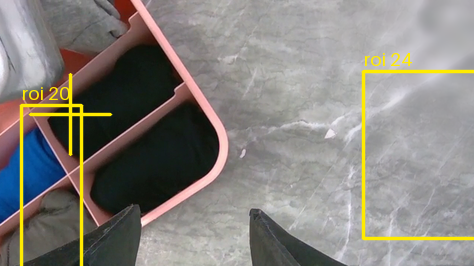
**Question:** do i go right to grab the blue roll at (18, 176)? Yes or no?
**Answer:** No.

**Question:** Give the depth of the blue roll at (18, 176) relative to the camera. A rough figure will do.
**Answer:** 26 centimeters.

